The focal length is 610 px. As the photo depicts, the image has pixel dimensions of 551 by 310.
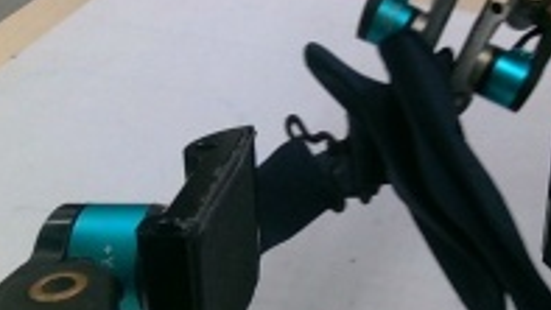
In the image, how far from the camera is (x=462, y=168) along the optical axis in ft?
0.449

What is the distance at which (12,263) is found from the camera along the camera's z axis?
34.0 centimetres

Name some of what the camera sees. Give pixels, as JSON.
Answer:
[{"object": "navy bow tie", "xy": [434, 180]}]

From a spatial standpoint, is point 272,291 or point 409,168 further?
point 272,291

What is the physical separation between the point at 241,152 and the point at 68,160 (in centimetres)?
32.6

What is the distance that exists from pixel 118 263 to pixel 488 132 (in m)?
0.363

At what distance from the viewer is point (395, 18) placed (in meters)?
0.170

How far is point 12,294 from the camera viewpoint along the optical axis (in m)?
0.072

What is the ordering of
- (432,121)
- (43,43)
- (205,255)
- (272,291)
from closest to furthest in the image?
1. (205,255)
2. (432,121)
3. (272,291)
4. (43,43)

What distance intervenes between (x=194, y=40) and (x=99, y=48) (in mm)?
74

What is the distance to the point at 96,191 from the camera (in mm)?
378

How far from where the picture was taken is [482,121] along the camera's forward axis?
414mm

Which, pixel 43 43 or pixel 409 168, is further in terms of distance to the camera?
pixel 43 43

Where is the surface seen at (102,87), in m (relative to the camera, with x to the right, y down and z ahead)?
(-0.124, -0.049, 0.457)

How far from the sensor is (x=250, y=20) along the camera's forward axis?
526 millimetres

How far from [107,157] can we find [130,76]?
0.092 meters

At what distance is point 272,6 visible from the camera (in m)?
0.543

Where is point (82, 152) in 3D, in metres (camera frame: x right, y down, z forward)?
(-0.122, -0.002, 0.405)
